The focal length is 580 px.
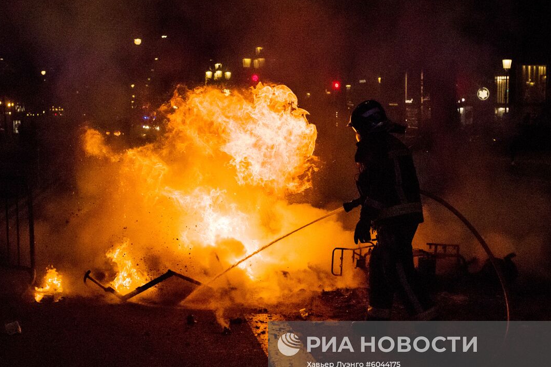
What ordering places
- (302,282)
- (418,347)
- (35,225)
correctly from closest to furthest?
(418,347)
(302,282)
(35,225)

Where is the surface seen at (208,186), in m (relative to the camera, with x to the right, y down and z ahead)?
(-0.81, 0.04, 6.99)

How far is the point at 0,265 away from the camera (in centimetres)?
601

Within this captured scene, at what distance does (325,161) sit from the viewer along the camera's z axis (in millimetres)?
17599

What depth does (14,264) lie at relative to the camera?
6579 mm

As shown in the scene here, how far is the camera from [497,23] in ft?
59.6

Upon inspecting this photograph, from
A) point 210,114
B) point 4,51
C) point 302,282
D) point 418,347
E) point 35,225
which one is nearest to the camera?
point 418,347

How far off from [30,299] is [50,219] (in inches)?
174

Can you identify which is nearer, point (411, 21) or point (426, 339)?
point (426, 339)

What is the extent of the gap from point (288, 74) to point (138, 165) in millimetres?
8614

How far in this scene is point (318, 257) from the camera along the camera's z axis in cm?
659

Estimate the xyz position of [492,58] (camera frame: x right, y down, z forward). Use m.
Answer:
(8.46, -4.85, 22.89)

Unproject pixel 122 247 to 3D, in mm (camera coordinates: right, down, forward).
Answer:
(-1830, 769, 6944)

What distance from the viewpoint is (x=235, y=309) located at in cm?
492

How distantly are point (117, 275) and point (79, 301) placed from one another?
869mm

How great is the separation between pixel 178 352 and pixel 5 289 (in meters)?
2.49

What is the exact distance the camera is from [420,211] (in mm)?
4273

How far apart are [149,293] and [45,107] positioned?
27.8m

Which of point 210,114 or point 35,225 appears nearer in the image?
point 210,114

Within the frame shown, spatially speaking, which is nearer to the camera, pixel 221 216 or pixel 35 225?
pixel 221 216

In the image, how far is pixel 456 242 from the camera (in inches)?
289

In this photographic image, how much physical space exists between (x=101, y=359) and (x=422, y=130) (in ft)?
61.1

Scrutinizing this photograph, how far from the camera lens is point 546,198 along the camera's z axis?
12313mm
